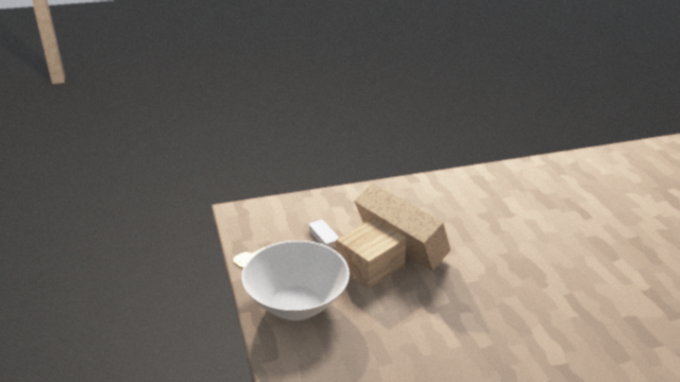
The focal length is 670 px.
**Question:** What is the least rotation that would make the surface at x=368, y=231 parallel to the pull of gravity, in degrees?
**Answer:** 90

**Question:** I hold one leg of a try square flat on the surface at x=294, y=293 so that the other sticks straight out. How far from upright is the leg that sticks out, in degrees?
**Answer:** 0

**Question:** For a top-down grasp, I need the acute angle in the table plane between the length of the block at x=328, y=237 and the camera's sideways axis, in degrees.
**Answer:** 60

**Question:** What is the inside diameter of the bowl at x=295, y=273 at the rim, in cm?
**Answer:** 14

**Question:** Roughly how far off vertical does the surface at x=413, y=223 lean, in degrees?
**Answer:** 67

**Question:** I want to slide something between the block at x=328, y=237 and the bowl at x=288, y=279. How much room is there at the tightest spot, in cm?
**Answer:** 7

